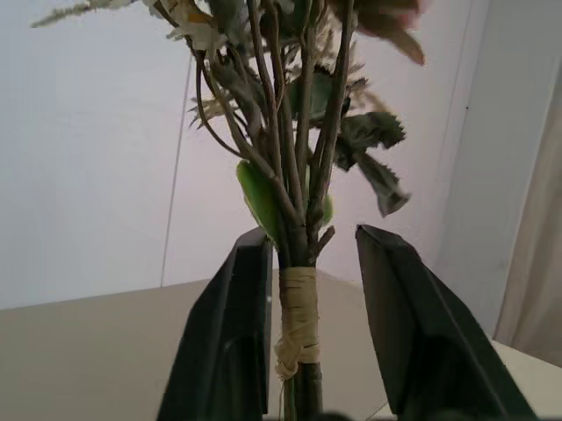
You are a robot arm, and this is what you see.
* **depth to the spot at (x=260, y=18):** 10.5 cm
* **distance camera to the spot at (x=134, y=148):** 54.9 cm
* **the spot at (x=184, y=222) / the spot at (x=293, y=282) distance:** 57.2 cm
* **farther of the spot at (x=97, y=165) and the spot at (x=409, y=287):** the spot at (x=97, y=165)
